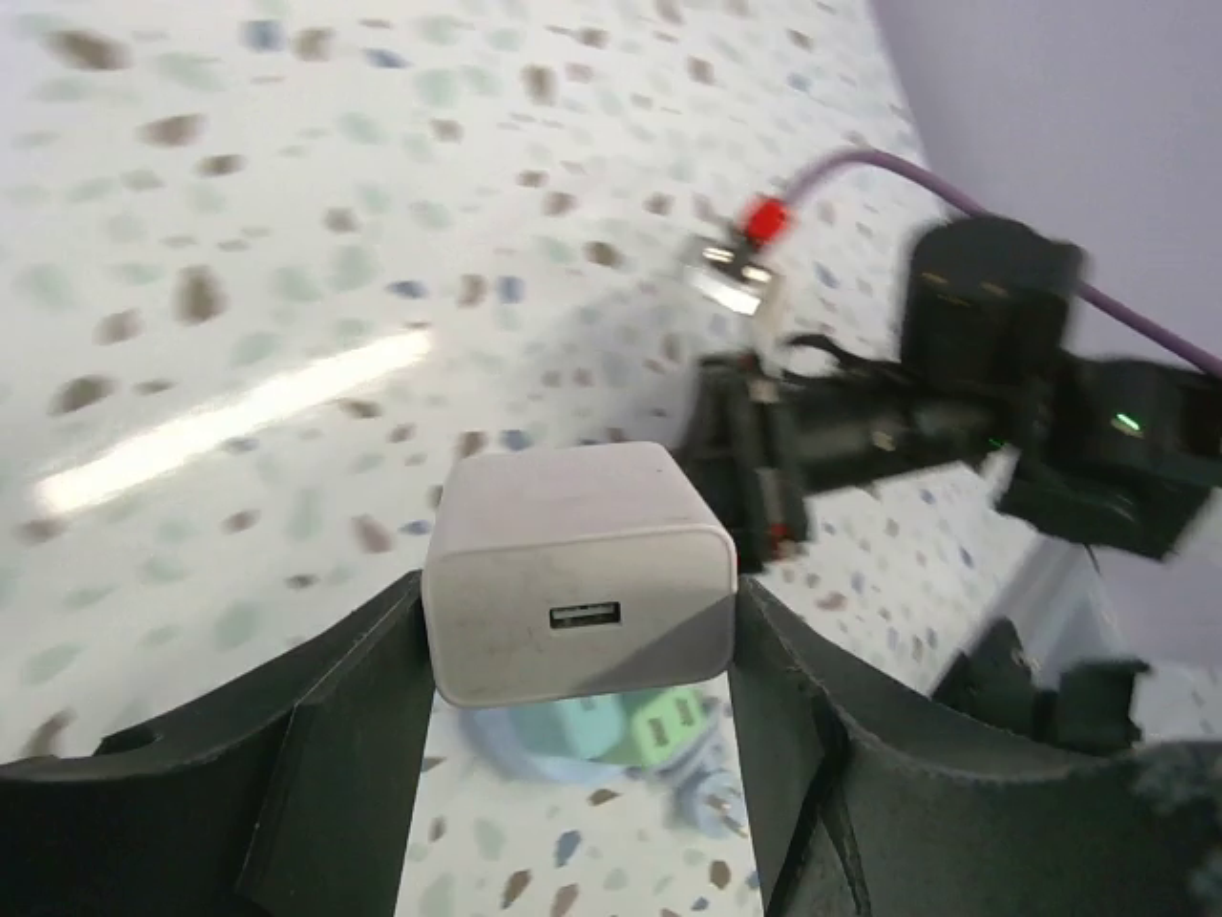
- true width of the white charger seen at 579,577: 5 centimetres
- depth of the white charger seen at 579,577: 12 centimetres
- estimated depth of the USB port: 12 centimetres
